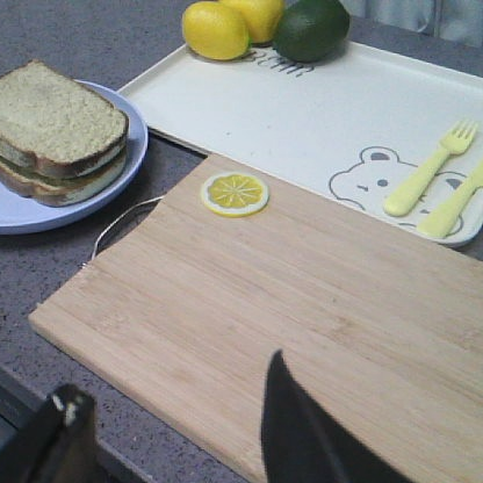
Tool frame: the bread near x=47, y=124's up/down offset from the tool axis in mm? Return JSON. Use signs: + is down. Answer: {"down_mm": -10}
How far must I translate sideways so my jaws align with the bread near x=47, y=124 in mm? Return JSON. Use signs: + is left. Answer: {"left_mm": 108}
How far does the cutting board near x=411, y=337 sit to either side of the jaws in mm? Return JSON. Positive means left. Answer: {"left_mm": -161}
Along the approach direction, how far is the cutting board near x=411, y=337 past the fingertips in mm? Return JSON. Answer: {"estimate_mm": 247}
